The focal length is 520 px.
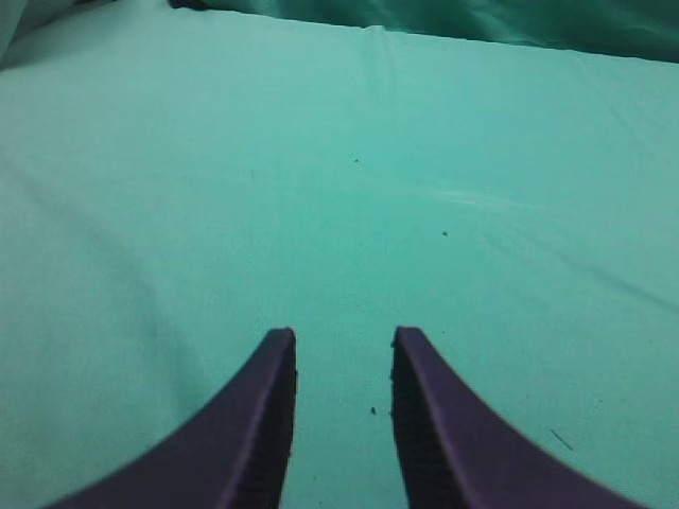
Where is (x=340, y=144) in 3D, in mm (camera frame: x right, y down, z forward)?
(0, -78, 437)

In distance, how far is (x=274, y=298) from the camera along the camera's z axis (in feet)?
1.002

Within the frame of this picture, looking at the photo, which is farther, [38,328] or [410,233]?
[410,233]

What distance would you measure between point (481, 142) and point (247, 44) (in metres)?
0.275

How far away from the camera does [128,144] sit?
0.412 metres

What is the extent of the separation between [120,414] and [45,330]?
0.070m

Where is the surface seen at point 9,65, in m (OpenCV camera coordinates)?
(-0.305, -0.159, 0.486)

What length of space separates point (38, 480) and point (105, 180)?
0.217 m

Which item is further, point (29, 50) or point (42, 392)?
point (29, 50)

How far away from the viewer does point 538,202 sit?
39.7 centimetres

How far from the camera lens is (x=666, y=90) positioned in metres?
0.571

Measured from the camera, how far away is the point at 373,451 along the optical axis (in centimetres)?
24.1

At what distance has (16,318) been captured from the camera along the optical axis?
282mm

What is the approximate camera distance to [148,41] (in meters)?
0.543

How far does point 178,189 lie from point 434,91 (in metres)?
0.281

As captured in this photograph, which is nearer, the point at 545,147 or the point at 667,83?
the point at 545,147

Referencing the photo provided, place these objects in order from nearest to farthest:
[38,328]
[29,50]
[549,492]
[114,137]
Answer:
[549,492] < [38,328] < [114,137] < [29,50]

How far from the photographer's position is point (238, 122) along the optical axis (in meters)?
0.449

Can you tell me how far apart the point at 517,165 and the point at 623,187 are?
0.084m

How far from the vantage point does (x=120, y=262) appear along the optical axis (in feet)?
1.051

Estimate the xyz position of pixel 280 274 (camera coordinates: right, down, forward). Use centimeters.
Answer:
(-3.6, 2.3, 32.1)

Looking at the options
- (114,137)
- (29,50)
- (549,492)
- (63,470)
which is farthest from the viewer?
(29,50)

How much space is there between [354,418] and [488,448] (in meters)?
0.189
